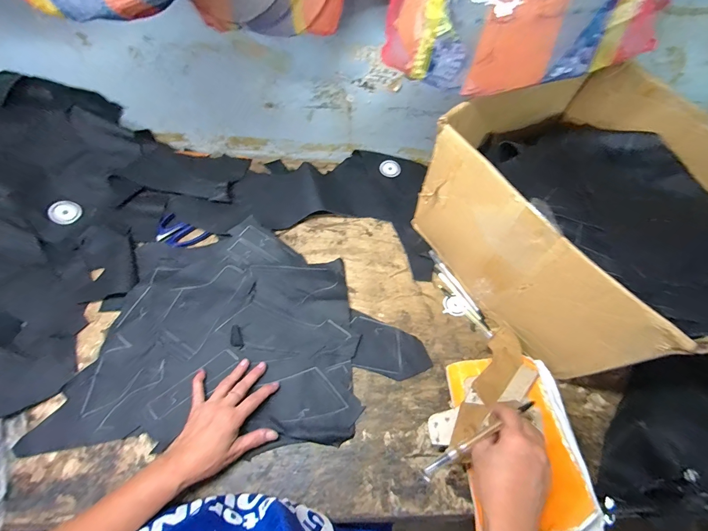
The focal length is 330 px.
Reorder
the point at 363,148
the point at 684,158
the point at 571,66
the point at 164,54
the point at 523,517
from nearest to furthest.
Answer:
the point at 523,517 < the point at 571,66 < the point at 684,158 < the point at 164,54 < the point at 363,148

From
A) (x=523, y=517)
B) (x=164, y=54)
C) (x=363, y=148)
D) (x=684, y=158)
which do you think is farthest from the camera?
(x=363, y=148)

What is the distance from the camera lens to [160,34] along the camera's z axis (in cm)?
51.9

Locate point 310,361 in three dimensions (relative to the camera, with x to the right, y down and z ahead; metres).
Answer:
(-0.065, 0.142, 0.489)

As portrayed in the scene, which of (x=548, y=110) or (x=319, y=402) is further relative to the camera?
(x=548, y=110)

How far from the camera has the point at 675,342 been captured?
307 mm

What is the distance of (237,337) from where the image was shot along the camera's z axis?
0.491 meters

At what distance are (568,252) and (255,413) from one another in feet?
1.395

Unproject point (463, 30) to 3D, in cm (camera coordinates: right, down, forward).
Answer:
(11.7, -25.1, 35.2)

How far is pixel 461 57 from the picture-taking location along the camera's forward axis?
37.4cm

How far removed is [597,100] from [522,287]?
0.382 meters

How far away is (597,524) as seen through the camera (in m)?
0.382

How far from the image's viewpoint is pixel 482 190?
410 mm

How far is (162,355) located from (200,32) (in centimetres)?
49.0

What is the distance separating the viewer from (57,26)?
0.491 metres

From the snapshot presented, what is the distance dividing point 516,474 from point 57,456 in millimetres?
537

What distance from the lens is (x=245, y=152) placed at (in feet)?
2.321

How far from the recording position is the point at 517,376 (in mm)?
456

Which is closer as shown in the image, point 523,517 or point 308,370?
point 523,517

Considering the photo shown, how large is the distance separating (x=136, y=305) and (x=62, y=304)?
0.114 metres

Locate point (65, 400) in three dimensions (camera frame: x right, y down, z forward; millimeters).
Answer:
(-391, 183, 447)

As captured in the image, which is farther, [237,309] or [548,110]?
[548,110]

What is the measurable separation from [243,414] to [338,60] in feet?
1.838
